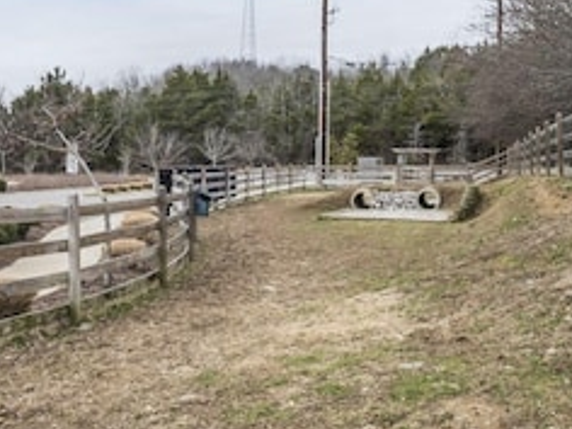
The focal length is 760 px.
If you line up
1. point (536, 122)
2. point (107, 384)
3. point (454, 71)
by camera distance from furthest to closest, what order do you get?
point (454, 71)
point (536, 122)
point (107, 384)

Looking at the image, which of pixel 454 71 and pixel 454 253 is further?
pixel 454 71

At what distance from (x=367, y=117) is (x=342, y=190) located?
99.5ft

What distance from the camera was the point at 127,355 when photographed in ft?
17.9

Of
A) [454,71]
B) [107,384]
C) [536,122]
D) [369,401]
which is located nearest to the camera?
[369,401]

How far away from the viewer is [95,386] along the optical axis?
4.65 m

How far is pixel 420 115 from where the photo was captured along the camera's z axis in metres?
51.3

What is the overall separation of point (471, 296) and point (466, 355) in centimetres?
182

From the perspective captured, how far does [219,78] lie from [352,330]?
5164cm

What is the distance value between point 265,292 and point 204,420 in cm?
428

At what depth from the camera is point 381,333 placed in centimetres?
557

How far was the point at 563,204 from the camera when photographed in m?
10.0

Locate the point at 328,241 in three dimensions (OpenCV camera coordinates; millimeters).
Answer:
(682, 419, 13280)

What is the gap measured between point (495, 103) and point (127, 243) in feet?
71.9

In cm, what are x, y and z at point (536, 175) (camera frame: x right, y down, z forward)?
(526, -89, 1681)

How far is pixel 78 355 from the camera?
548 cm

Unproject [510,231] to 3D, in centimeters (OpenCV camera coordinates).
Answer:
(271, 17, 973)

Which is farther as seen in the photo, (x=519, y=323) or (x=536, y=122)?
(x=536, y=122)

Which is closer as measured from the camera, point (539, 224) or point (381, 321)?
point (381, 321)

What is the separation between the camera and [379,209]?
65.5 feet

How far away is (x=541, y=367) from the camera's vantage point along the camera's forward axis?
164 inches

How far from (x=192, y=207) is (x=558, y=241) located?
178 inches

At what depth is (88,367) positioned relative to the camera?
5134mm
